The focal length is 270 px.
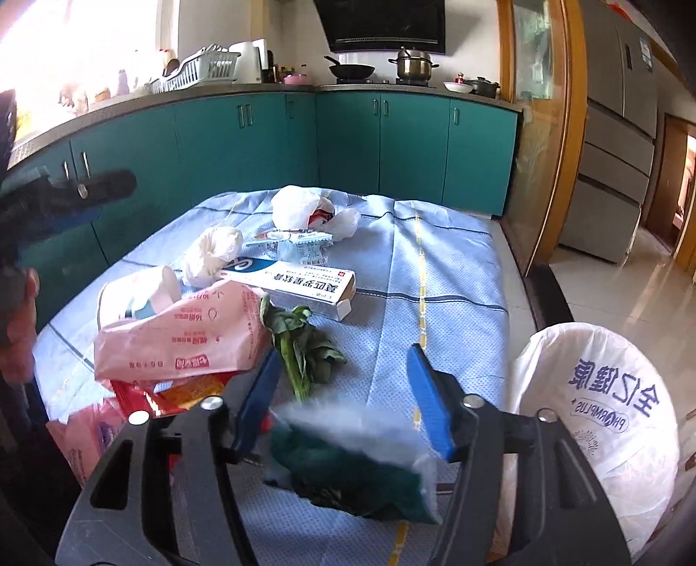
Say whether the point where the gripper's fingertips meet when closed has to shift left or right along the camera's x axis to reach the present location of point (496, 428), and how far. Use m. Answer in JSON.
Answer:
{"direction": "right", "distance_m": 0.043}

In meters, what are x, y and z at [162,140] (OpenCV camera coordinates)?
(-0.563, -0.440, 0.601)

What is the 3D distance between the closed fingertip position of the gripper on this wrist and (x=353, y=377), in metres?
0.058

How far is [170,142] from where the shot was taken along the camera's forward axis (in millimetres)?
634

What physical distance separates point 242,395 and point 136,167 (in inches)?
32.28

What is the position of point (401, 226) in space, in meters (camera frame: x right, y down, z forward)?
(0.076, -0.076, 0.352)

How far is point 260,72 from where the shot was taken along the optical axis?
3.170ft

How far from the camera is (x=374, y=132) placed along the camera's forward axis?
4.863ft

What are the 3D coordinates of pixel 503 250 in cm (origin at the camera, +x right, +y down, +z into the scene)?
(86.8, -17.1, 127.0)

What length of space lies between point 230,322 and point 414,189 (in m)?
1.686

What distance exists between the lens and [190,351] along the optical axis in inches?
5.30

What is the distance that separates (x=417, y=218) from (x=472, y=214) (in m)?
1.483

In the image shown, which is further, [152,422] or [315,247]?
[315,247]

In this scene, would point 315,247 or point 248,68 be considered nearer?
point 315,247

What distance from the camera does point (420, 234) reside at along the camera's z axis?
1.108ft

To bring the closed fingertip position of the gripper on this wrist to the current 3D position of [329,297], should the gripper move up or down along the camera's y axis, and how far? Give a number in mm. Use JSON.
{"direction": "up", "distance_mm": 25}

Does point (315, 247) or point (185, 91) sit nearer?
point (315, 247)

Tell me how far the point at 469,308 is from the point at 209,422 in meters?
0.224

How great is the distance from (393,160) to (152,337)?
169.9 cm

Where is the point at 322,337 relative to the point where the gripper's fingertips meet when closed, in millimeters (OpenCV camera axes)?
(-18, 4, 65)

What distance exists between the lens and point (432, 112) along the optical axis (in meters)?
1.296

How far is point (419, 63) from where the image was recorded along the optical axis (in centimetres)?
126.8

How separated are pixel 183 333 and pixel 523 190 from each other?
1575 millimetres

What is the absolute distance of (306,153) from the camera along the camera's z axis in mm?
1513

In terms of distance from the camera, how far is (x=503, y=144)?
1252mm

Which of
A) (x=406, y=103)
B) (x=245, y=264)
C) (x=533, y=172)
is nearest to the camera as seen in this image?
(x=245, y=264)

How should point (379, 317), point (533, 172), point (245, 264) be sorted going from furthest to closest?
point (533, 172), point (245, 264), point (379, 317)
